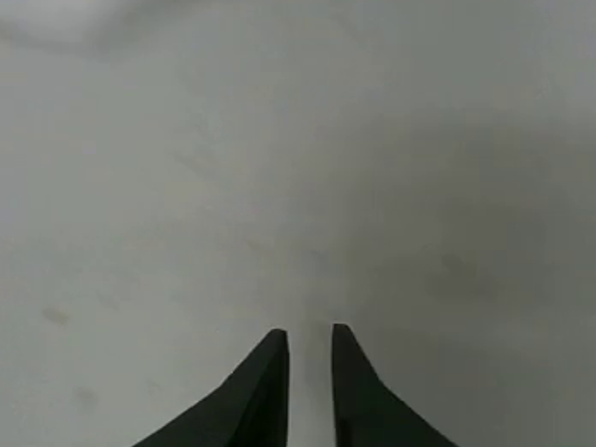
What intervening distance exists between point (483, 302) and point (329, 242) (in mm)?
42

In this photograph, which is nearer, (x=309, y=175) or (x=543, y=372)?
(x=543, y=372)

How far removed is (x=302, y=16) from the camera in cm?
16.7

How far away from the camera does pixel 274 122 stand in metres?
0.17

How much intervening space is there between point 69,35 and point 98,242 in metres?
0.06

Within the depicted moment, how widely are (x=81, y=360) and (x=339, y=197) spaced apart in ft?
0.37

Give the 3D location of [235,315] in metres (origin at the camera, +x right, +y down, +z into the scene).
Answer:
(-0.017, 0.026, 0.190)

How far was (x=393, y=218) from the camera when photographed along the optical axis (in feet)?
0.53

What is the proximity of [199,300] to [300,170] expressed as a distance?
0.05 m

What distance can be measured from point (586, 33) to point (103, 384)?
0.18m

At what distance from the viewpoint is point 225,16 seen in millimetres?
179

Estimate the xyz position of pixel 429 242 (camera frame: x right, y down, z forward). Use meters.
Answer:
(0.031, 0.004, 0.157)

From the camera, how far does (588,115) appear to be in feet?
0.45

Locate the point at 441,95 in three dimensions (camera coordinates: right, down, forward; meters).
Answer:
(0.032, -0.029, 0.152)

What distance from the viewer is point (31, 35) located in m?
0.22

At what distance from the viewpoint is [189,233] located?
19.4cm

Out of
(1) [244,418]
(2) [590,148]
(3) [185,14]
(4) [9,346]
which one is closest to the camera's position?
(1) [244,418]

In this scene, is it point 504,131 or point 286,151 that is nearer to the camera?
point 504,131

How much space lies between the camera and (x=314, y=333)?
0.579 ft

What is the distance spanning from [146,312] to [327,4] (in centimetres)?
10.6

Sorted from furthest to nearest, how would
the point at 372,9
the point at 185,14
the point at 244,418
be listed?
the point at 185,14, the point at 372,9, the point at 244,418

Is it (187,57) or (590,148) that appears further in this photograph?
(187,57)

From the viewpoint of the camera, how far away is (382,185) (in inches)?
6.36
